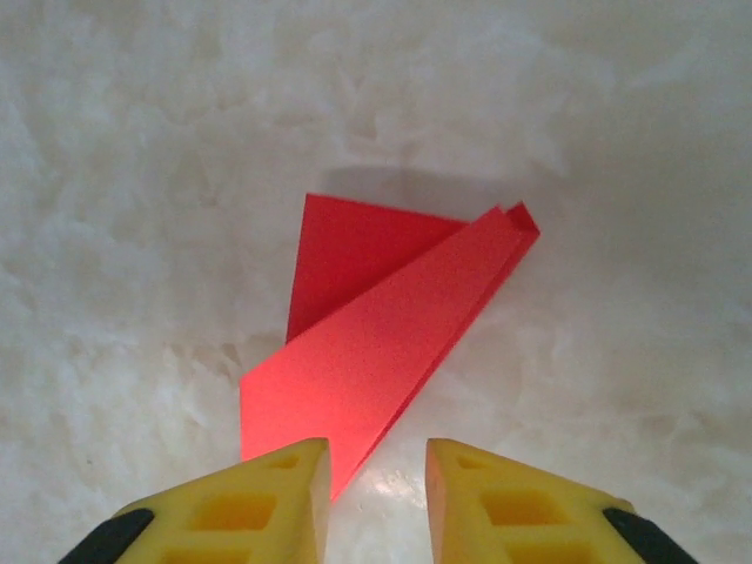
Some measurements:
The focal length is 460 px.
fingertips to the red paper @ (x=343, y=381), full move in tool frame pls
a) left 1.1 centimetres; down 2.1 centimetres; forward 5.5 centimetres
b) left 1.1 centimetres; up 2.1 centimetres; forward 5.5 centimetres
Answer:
a)
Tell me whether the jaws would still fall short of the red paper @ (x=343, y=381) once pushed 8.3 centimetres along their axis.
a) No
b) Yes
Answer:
a)
